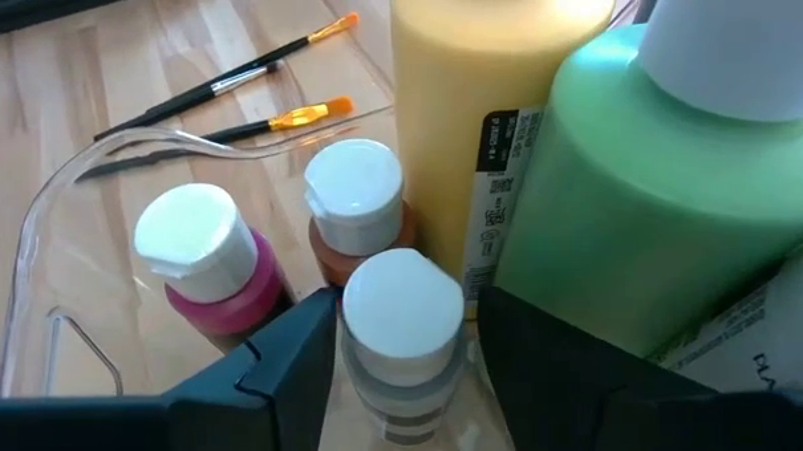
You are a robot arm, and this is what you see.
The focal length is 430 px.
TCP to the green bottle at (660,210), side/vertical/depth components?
right 3.4 cm, up 3.6 cm, back 3.2 cm
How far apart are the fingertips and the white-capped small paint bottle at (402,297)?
approximately 1.2 cm
